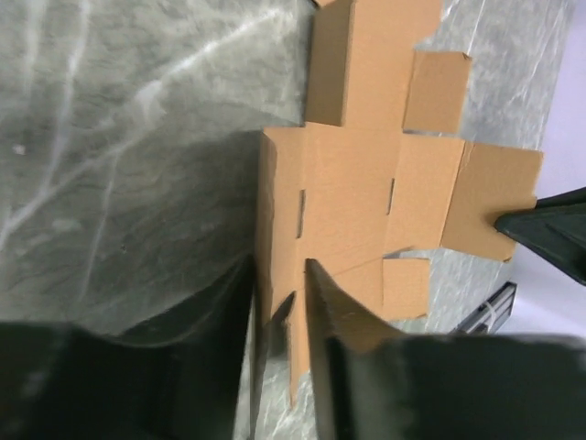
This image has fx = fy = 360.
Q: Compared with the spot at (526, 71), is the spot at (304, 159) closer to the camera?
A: yes
